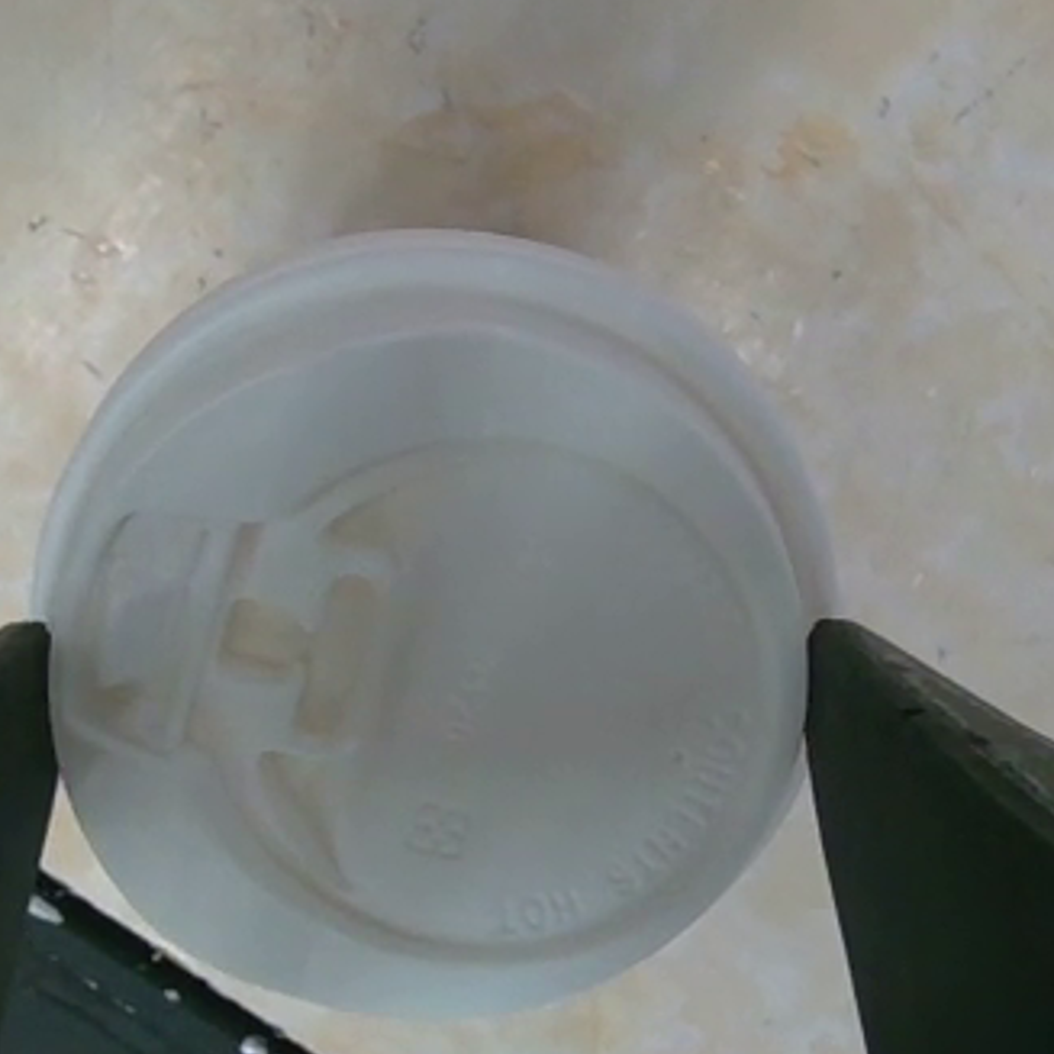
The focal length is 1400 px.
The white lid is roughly 3.1 inches across.
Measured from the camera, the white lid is 5.5 inches away.
